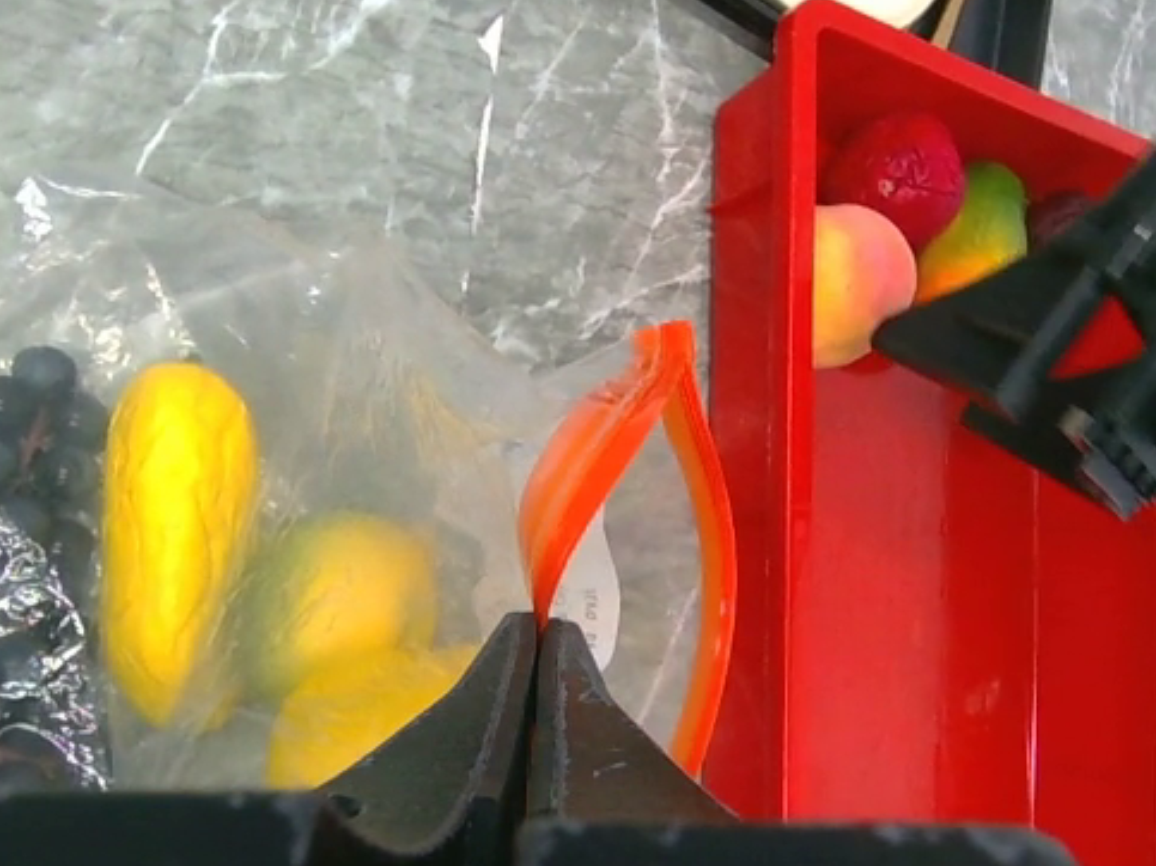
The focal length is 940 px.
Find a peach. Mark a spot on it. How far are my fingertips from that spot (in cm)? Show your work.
Where the fingertips would meet: pixel (545, 639), depth: about 14.9 cm
Peach: pixel (865, 264), depth: about 40.9 cm
Ahead = object depth - fingertip depth = 40.9 - 14.9 = 26.0 cm
Right of the fingertips: about 13.0 cm
Down from the fingertips: about -13.3 cm
Distance = sqrt(ahead^2 + right^2 + down^2) = sqrt(26.0^2 + 13.0^2 + (-13.3)^2) = 32.0 cm
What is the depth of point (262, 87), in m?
0.348
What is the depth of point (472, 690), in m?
0.109
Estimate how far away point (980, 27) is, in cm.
55.8
